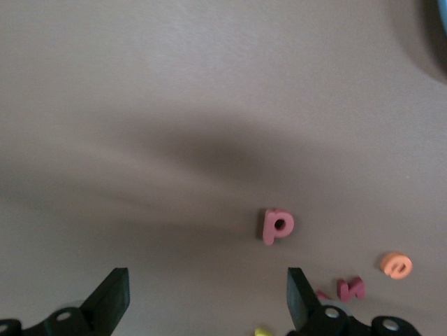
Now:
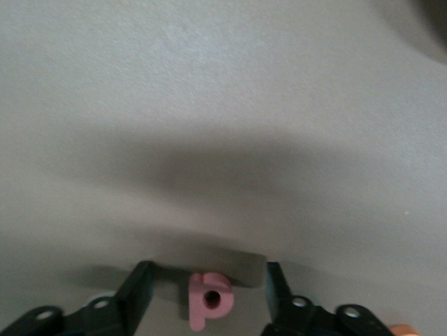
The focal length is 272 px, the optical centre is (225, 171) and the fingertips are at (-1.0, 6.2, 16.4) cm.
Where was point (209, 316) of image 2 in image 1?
[277, 235]
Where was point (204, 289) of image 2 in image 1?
[274, 217]
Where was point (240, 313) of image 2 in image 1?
[298, 234]
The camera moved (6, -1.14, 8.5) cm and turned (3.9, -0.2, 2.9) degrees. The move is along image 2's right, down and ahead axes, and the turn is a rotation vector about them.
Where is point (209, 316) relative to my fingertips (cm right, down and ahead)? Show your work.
In image 1: (277, 235)
Lens distortion: small
With the camera's turn undone = (277, 235) rotated by (-3.9, 0.2, -2.9) degrees = (283, 252)
Shift in x = 283 - 209 = 74 px
Pixels from centre = 283 - 225 = 58 px
Depth = (focal length * move right - pixels from centre * move ahead) / shift = (272 * 6 - 58 * 8.5) / 74 = (1632 - 493) / 74 = 1139 / 74 = 15.4 cm
Right of the camera = (x - centre x) * depth / focal length = (209 - 225) * 15.4 / 272 = -0.9 cm
Down from the camera = (y - centre y) * depth / focal length = (316 - 171) * 15.4 / 272 = 8.2 cm
From the fingertips = (right, down, depth) - fingertips = (-0.9, 8.2, 15.4) - (-1.0, 6.2, 16.4) = (0.1, 2.0, -1.0) cm
Between the fingers? no
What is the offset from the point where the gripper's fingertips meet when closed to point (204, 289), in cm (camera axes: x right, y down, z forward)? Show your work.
In image 1: (274, 217)
Lens distortion: small
With the camera's turn undone = (274, 217) rotated by (-3.9, 0.2, -2.9) degrees = (278, 234)
Shift in x = 278 - 204 = 74 px
Pixels from centre = 278 - 225 = 53 px
Depth = (focal length * move right - pixels from centre * move ahead) / shift = (272 * 6 - 53 * 8.5) / 74 = (1632 - 450.5) / 74 = 1181.5 / 74 = 16.0 cm
Right of the camera = (x - centre x) * depth / focal length = (204 - 225) * 16.0 / 272 = -1.2 cm
Down from the camera = (y - centre y) * depth / focal length = (289 - 171) * 16.0 / 272 = 6.9 cm
From the fingertips = (right, down, depth) - fingertips = (-1.2, 6.9, 16.0) - (-1.0, 6.2, 16.4) = (-0.2, 0.7, -0.4) cm
Between the fingers? yes
